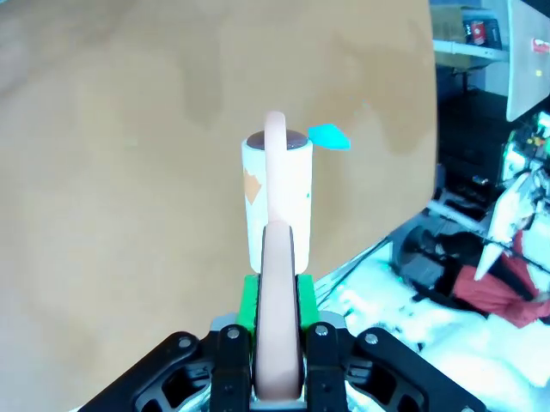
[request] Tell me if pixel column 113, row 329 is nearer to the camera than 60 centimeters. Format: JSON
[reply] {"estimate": true}
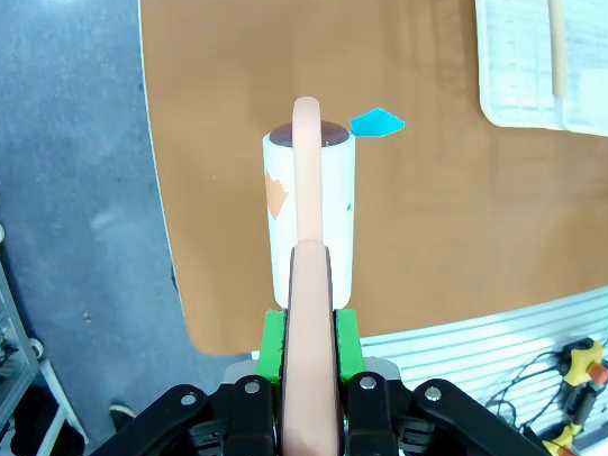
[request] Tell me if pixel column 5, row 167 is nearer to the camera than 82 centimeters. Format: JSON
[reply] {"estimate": false}
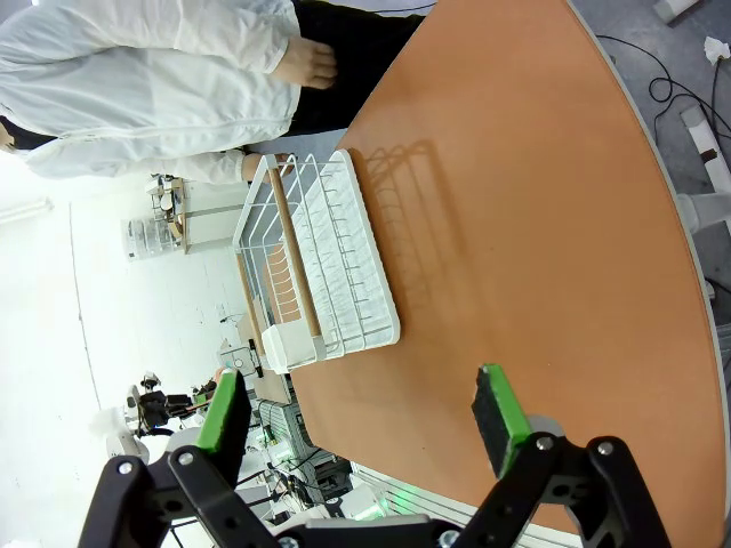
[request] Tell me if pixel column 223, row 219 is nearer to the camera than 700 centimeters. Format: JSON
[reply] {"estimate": true}
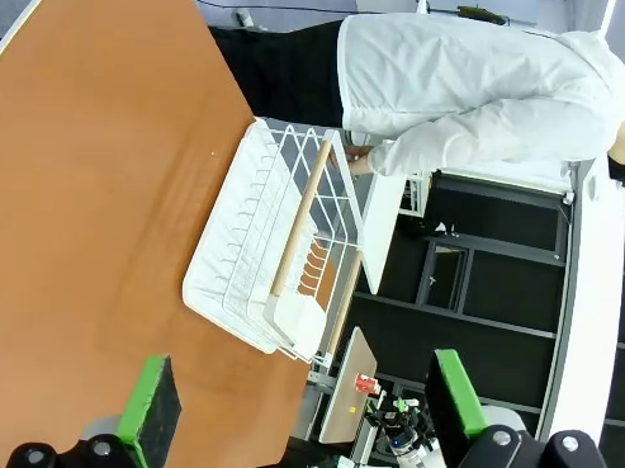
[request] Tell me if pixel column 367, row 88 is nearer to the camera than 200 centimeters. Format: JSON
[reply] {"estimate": true}
